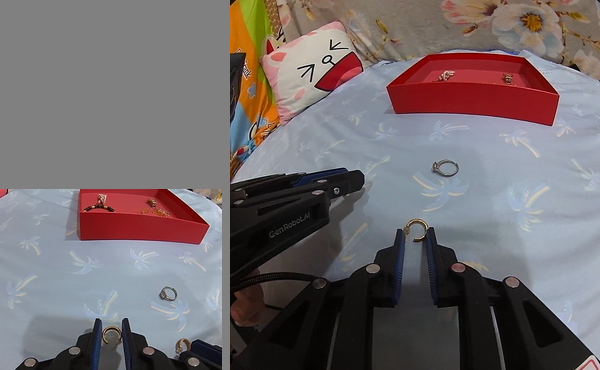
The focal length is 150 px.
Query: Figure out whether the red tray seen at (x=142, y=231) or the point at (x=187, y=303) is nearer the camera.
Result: The point at (x=187, y=303).
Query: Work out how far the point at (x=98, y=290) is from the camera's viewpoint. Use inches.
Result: 6.5 inches.
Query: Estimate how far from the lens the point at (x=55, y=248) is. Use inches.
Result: 8.0 inches.
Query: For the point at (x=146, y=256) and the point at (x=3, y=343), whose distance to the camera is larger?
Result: The point at (x=146, y=256).
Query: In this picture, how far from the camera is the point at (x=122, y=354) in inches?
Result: 4.8 inches.
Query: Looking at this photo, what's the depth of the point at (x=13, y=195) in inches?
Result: 12.6 inches.
